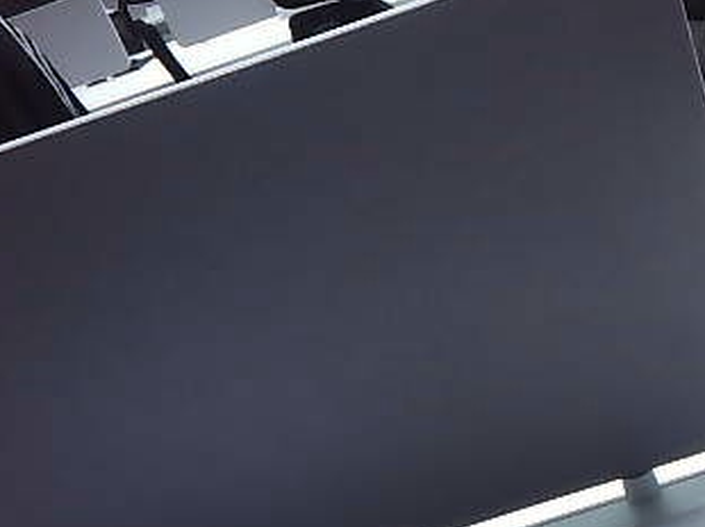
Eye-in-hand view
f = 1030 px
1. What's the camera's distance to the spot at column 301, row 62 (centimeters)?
Approximately 57.9 cm
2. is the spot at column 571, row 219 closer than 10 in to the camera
No
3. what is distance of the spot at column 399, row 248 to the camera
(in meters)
Approximately 0.614 m
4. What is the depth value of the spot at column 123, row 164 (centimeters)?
Approximately 60.7 cm
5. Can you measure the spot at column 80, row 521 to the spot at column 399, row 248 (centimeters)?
Approximately 27.5 cm
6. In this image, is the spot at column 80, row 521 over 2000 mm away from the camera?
No
